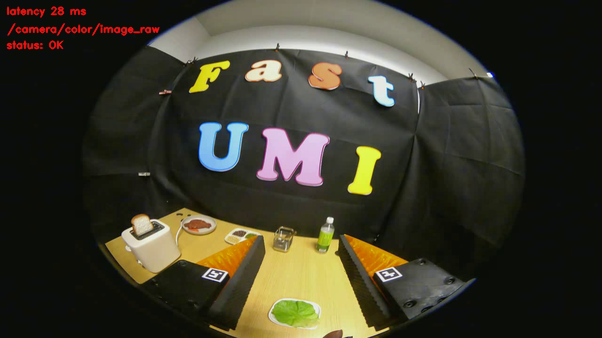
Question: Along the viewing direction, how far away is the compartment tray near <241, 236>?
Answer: about 654 mm

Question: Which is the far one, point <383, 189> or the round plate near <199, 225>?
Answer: point <383, 189>

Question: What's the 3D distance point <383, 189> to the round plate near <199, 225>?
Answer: about 1081 mm

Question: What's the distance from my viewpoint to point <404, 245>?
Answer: about 743 mm

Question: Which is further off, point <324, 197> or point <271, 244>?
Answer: point <324, 197>

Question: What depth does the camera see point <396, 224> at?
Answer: about 837 mm

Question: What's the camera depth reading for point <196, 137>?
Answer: about 751 mm

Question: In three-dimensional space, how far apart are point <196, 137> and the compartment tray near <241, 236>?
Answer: about 709 mm

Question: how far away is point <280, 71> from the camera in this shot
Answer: about 709 mm

